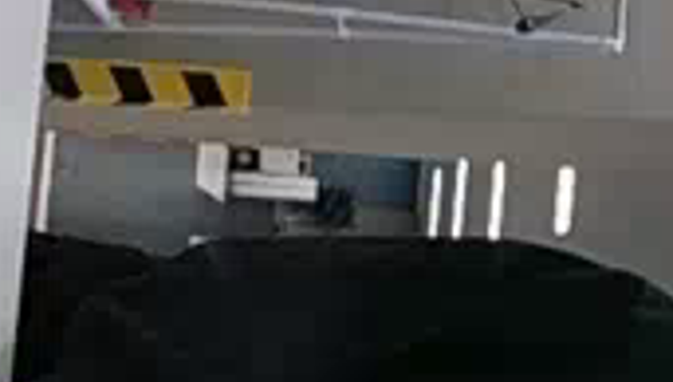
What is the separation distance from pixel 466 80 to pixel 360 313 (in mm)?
1620

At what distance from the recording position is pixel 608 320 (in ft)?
2.213

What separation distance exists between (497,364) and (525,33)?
4.524ft

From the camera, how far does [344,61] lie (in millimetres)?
2166

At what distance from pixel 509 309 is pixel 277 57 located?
5.230ft

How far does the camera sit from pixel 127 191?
4.434 meters

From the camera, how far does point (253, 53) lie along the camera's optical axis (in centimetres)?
216.9

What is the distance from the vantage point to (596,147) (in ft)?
8.256

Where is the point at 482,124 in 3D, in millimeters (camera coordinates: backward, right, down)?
(-2247, 341, -161)

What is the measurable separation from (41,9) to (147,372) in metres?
0.256

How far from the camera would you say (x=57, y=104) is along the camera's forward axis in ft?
7.710

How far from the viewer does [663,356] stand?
68.1cm

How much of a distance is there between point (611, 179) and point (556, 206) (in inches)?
45.80

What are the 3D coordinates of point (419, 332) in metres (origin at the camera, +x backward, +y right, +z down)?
(-0.626, 0.055, 0.101)

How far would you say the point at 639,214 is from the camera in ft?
16.982

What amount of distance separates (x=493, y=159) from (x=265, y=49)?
989 mm

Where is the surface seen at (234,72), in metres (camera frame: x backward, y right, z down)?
(-2.150, -0.260, -0.295)

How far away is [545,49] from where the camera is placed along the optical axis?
7.120 ft
